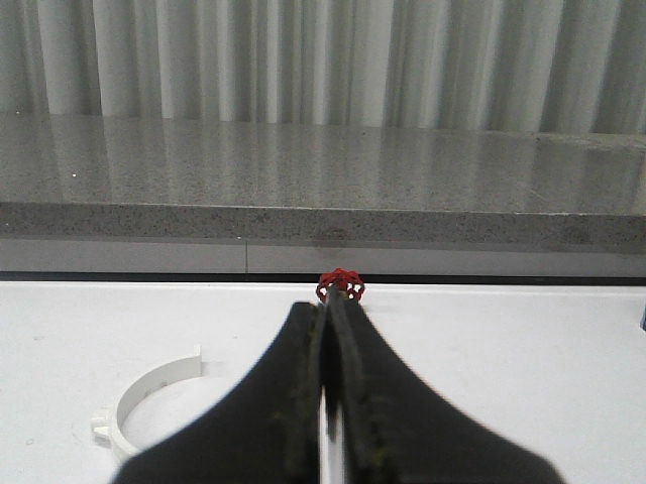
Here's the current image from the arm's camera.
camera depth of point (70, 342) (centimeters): 47.0
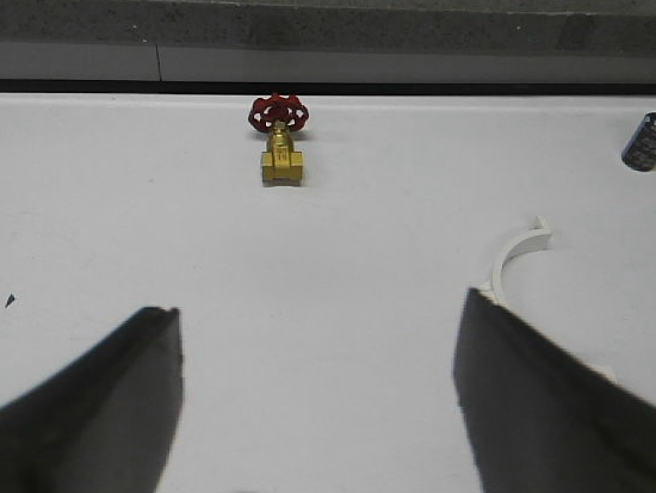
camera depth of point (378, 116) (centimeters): 55.4
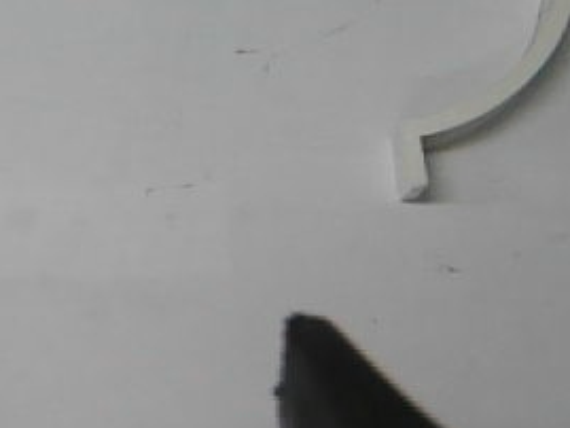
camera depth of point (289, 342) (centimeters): 11.7
